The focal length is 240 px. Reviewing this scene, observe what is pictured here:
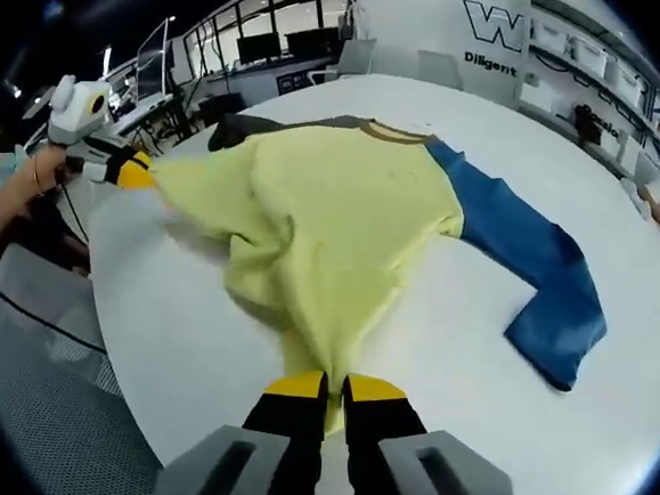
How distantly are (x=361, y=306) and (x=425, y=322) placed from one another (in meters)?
0.06

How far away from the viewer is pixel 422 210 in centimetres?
22.2

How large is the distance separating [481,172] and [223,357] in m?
0.36

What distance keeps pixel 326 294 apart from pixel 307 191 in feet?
0.48

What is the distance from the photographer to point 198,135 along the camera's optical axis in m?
0.49

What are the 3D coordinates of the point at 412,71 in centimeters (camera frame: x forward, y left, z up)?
(150.2, -66.4, 146.3)

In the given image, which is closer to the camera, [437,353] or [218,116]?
[437,353]

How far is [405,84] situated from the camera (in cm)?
69.7

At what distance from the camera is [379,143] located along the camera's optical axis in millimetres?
330

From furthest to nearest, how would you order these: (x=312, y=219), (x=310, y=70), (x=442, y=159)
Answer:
(x=310, y=70)
(x=442, y=159)
(x=312, y=219)

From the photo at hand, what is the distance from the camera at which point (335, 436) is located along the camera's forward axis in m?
0.11

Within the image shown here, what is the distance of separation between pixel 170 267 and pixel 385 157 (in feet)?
0.95

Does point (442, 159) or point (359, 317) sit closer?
point (359, 317)

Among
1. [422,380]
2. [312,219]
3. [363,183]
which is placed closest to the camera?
[422,380]

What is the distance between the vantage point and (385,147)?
0.32m

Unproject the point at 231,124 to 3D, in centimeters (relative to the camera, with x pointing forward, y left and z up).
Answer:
(37.0, 17.6, 22.5)

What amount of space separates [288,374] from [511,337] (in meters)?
0.17

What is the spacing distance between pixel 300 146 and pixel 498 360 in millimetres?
349

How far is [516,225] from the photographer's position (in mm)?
207

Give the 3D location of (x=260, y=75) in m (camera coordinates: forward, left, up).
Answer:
(1.680, 0.613, 1.544)

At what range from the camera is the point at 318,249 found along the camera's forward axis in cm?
19.1

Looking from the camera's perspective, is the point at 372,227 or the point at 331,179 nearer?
the point at 372,227

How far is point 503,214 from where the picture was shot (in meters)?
0.22
